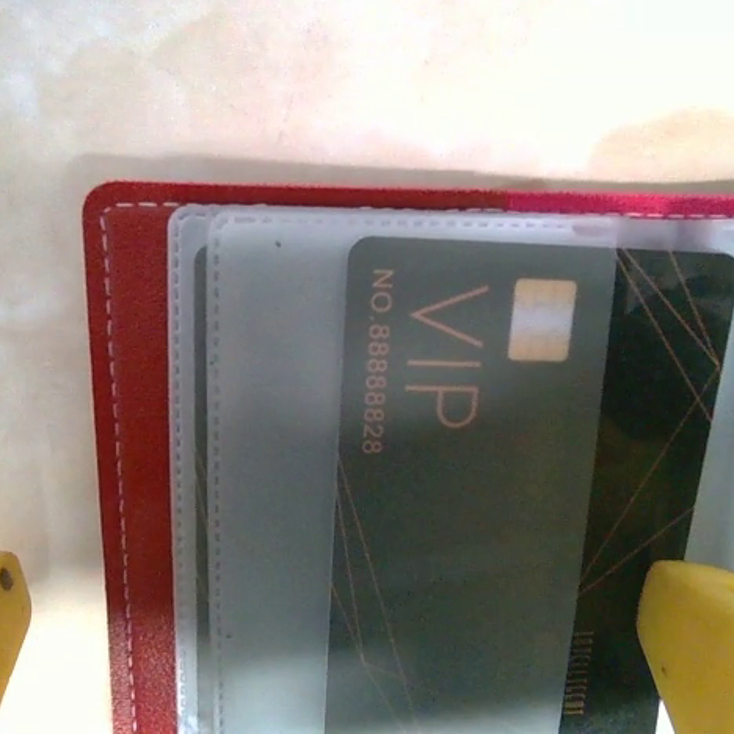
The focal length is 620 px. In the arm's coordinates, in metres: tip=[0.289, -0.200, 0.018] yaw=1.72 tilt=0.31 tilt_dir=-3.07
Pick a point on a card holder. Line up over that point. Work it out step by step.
Card holder: at (135, 452)
Where the gripper would land: (333, 588)
Offset right in the image ≈ -0.029 m
Offset up in the image ≈ 0.022 m
Image right, in the arm's axes = (cos(yaw), sin(yaw)) = (cos(1.72), sin(1.72)) = (-0.149, 0.989)
Image up, in the arm's axes = (-sin(yaw), cos(yaw)) = (-0.989, -0.149)
Move = offset right × image right + offset up × image up = -0.029 × (-0.149, 0.989) + 0.022 × (-0.989, -0.149) = (-0.017, -0.032) m
New position = tip + move = (0.289, -0.200) + (-0.017, -0.032) = (0.272, -0.232) m
Length of the move = √((-0.017)² + (-0.032)²) = 0.036 m
Lined up before moving (within 0.02 m)? 0.036 ≥ 0.02, so no
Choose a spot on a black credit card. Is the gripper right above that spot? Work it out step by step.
Black credit card: at (678, 389)
Where the gripper would land: (333, 588)
Offset right in the image ≈ 0.049 m
Offset up in the image ≈ 0.032 m
Image right, in the arm's axes = (cos(yaw), sin(yaw)) = (cos(1.72), sin(1.72)) = (-0.149, 0.989)
Image up, in the arm's axes = (-sin(yaw), cos(yaw)) = (-0.989, -0.149)
Move = offset right × image right + offset up × image up = 0.049 × (-0.149, 0.989) + 0.032 × (-0.989, -0.149) = (-0.039, 0.044) m
New position = tip + move = (0.289, -0.200) + (-0.039, 0.044) = (0.250, -0.156) m
Length of the move = √((-0.039)² + 0.044²) = 0.059 m
Lined up (within 0.02 m)? 0.059 ≥ 0.02, so no
